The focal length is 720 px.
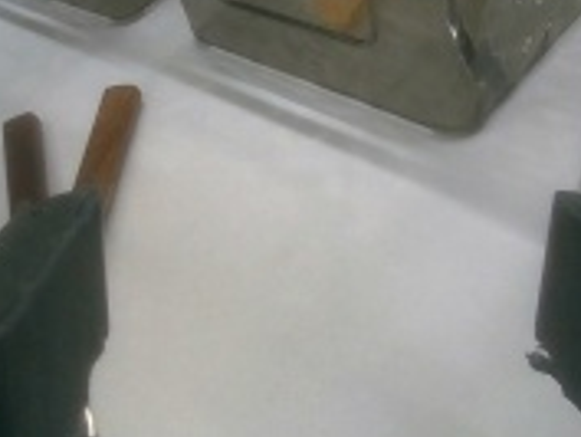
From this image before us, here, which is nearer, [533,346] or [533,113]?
[533,346]

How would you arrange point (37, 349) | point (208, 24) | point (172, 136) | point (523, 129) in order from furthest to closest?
point (208, 24) > point (172, 136) > point (523, 129) > point (37, 349)

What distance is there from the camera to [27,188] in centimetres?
27.4

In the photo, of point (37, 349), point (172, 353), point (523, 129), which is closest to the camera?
point (37, 349)

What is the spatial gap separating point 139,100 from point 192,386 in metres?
0.143

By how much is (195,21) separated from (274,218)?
0.121 m

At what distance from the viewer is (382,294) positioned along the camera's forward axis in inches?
8.70

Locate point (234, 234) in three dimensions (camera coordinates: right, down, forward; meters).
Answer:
(-0.020, 0.006, 0.248)

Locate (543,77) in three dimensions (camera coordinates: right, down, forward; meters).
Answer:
(0.095, -0.054, 0.272)

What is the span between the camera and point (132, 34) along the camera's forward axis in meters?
0.353

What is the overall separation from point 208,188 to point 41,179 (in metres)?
0.070

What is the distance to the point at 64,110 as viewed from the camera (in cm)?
32.0

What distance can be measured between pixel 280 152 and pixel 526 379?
12.3 centimetres

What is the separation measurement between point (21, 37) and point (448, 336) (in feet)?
0.929

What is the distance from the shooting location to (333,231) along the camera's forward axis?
0.792ft

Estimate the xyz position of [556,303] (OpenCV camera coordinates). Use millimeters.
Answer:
(35, 11, 97)

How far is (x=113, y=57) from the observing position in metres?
0.341

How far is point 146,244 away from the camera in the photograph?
254mm

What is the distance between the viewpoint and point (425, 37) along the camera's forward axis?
23.1cm

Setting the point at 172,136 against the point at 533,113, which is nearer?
the point at 533,113

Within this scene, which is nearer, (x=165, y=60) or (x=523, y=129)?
(x=523, y=129)

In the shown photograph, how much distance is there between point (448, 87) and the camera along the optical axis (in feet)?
0.794

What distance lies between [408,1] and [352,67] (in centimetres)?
4.8
